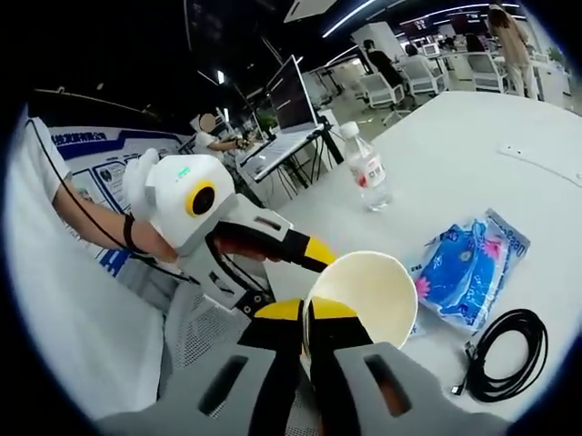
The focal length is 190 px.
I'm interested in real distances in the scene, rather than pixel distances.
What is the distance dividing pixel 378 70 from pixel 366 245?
3095 millimetres

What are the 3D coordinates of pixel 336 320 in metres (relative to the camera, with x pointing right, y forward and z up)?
(0.017, 0.077, -0.050)

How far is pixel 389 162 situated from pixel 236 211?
1.438 ft

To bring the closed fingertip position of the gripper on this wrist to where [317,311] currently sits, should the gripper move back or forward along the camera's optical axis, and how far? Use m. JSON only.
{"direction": "back", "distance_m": 0.042}

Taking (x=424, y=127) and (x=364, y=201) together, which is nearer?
(x=364, y=201)

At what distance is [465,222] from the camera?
0.22m

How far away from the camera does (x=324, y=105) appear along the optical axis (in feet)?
16.10

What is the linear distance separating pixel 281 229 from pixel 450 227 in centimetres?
23.4

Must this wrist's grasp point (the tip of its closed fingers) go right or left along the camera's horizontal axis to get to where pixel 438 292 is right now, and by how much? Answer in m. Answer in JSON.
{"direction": "right", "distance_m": 0.142}

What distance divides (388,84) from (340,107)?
2.60m

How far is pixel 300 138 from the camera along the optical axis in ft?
1.77

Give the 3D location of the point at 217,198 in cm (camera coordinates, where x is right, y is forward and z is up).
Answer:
(-6.1, 13.5, 1.0)

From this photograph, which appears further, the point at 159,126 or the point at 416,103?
the point at 159,126

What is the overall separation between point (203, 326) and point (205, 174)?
223 mm

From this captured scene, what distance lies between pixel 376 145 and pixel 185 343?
701mm

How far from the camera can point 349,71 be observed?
4136 millimetres

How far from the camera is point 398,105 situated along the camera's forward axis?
2.53 m

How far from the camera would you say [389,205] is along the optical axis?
13.74 inches

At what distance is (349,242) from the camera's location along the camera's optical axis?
33.7cm

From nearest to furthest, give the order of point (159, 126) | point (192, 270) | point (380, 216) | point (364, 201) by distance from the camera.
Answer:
point (192, 270)
point (380, 216)
point (364, 201)
point (159, 126)

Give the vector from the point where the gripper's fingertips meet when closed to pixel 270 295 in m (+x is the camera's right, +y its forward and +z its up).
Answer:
(-0.068, 0.218, -0.107)

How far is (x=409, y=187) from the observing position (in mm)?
351

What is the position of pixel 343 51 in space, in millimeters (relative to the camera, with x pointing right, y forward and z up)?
(1207, 3874, 4493)

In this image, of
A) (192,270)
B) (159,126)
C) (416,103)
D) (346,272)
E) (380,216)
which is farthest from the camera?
(159,126)

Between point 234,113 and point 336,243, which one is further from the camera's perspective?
point 234,113

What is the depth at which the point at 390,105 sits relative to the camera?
2.62m

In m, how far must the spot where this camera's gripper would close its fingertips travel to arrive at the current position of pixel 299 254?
0.04
